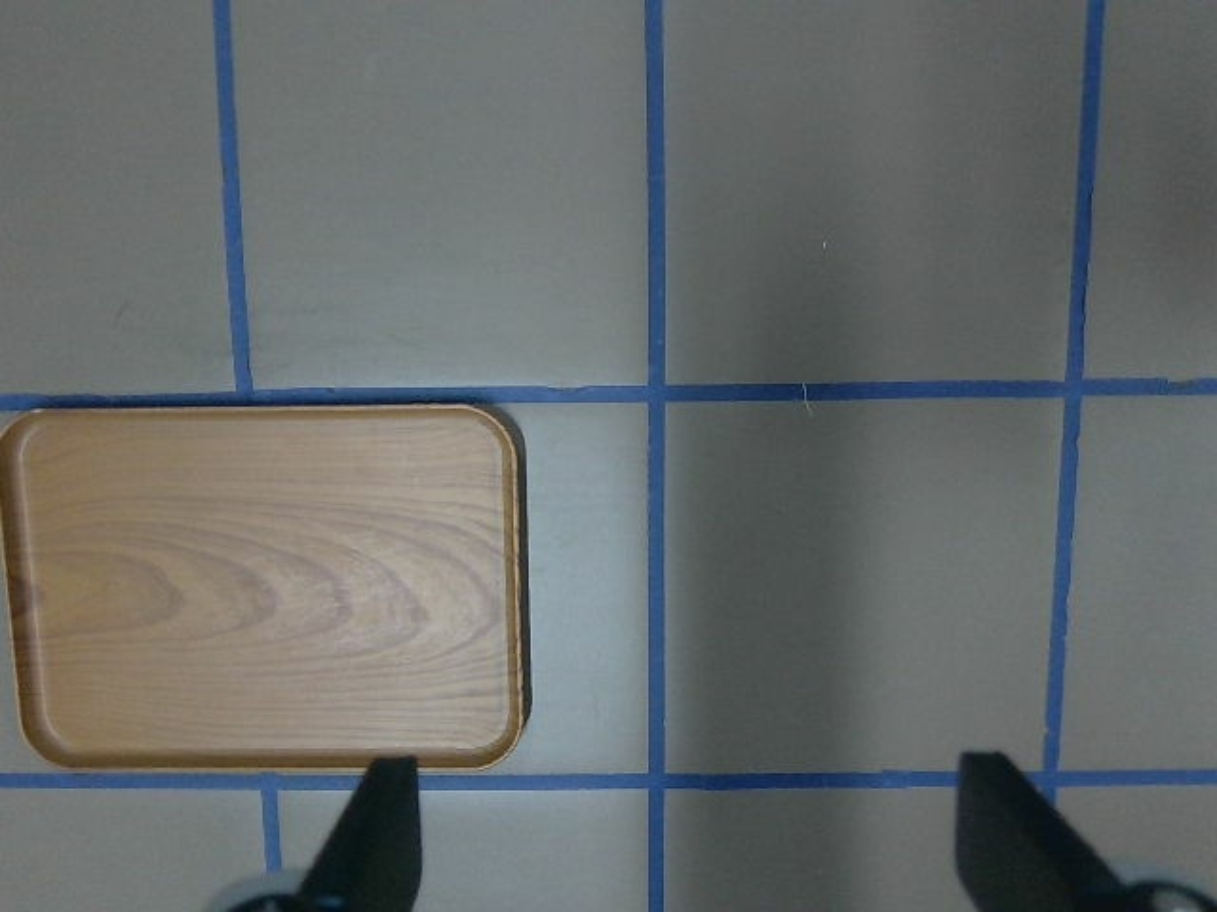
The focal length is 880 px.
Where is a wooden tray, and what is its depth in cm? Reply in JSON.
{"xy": [251, 588], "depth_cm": 53.3}
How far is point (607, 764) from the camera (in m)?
0.547
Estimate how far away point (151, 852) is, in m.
0.558
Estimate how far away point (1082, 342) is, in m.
0.510
